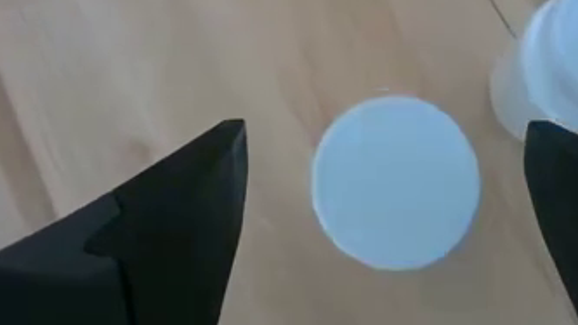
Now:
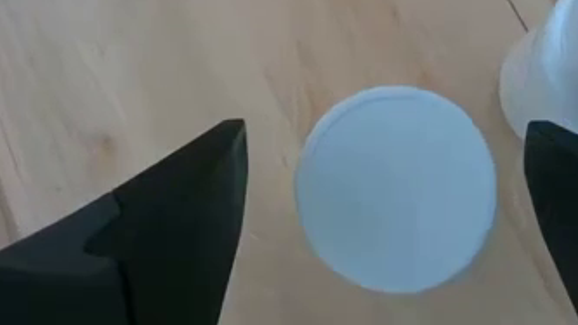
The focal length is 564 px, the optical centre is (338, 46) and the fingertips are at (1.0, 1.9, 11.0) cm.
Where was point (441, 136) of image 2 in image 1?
[432, 141]
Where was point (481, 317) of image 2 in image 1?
[477, 292]
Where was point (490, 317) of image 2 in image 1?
[485, 292]
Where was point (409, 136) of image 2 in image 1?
[404, 140]
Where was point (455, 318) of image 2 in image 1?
[454, 293]
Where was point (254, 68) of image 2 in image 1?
[266, 78]
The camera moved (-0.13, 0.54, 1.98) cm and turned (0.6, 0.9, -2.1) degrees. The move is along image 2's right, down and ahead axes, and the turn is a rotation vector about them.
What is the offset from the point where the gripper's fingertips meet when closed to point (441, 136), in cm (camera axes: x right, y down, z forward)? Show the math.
In image 1: (432, 141)
Lens distortion: small
Corrected for the turn = (432, 141) rotated by (-0.6, -0.9, 2.1) degrees = (419, 150)
Parallax in x = 419 - 441 = -22 px
Pixels from centre = 419 - 338 = 81 px
Depth = (focal length * move right - pixels from centre * move ahead) / parallax = (564 * (-0.13) - 81 * 1.98) / (-22) = (-73.32 - 160.38) / (-22) = -233.7 / (-22) = 10.6 cm
Right of the camera = (x - centre x) * depth / focal length = (441 - 338) * 10.6 / 564 = 1.9 cm
Down from the camera = (y - centre y) * depth / focal length = (136 - 46) * 10.6 / 564 = 1.7 cm
From the fingertips = (right, down, depth) - fingertips = (1.9, 1.7, 10.6) - (1.0, 1.9, 11.0) = (0.9, -0.2, -0.4) cm
Between the fingers? yes
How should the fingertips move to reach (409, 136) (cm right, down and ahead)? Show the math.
In image 1: (404, 140)
Lens distortion: small
Corrected for the turn = (404, 140) rotated by (-0.6, -0.9, 2.1) degrees = (392, 148)
Parallax in x = 392 - 409 = -17 px
Pixels from centre = 392 - 338 = 54 px
Depth = (focal length * move right - pixels from centre * move ahead) / parallax = (564 * (-0.13) - 54 * 1.98) / (-17) = (-73.32 - 106.92) / (-17) = -180.24 / (-17) = 10.6 cm
Right of the camera = (x - centre x) * depth / focal length = (409 - 338) * 10.6 / 564 = 1.3 cm
Down from the camera = (y - centre y) * depth / focal length = (136 - 46) * 10.6 / 564 = 1.7 cm
From the fingertips = (right, down, depth) - fingertips = (1.3, 1.7, 10.6) - (1.0, 1.9, 11.0) = (0.3, -0.2, -0.4) cm
Between the fingers? yes
